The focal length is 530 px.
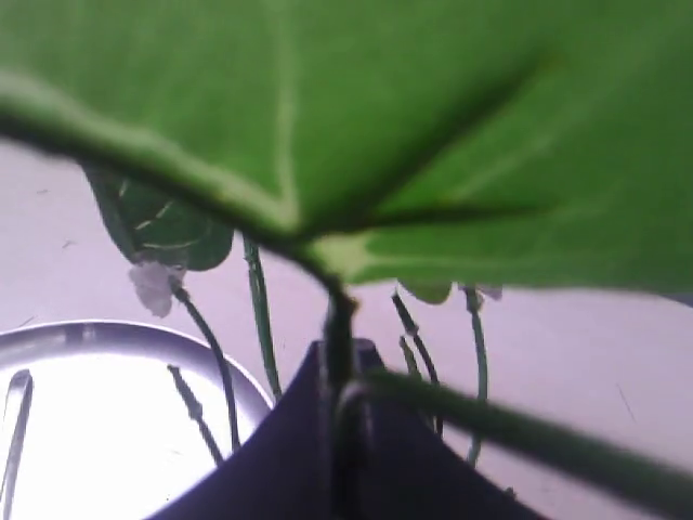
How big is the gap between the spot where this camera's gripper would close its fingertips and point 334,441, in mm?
44

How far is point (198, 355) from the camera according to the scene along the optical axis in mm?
329

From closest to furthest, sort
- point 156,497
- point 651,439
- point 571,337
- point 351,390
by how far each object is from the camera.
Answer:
point 351,390 < point 156,497 < point 651,439 < point 571,337

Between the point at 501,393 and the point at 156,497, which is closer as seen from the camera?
the point at 156,497

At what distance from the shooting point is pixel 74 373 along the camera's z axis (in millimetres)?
312

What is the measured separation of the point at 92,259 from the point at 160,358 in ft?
0.402

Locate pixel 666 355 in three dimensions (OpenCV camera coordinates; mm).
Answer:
(212, 78, 355)

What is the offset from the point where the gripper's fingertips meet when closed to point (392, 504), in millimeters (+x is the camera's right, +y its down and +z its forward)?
(6, -2, -59)

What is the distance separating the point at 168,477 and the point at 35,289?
181mm

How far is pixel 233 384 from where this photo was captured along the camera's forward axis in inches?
12.37

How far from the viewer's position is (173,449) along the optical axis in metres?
0.279

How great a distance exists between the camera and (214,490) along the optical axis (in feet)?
0.211

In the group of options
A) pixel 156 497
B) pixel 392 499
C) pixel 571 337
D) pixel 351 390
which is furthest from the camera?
pixel 571 337

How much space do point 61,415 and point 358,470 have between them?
0.277 m

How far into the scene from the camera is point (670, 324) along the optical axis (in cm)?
38.1

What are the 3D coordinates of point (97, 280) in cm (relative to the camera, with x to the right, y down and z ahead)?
(-17.6, 3.0, 38.2)

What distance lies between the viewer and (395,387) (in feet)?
0.307

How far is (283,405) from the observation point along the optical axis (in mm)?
88

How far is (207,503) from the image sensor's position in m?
0.061

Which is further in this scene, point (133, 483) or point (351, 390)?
point (133, 483)

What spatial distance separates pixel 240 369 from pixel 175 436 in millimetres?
53

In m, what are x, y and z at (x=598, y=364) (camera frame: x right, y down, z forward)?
(0.163, 0.082, 0.346)

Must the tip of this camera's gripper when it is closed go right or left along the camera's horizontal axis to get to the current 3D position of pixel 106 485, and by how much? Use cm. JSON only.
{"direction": "left", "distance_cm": 11.5}

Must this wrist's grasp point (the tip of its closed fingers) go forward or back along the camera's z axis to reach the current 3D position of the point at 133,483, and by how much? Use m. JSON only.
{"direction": "forward", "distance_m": 0.143}

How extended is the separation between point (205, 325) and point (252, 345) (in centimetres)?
3.4

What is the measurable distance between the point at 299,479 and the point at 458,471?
2.1cm
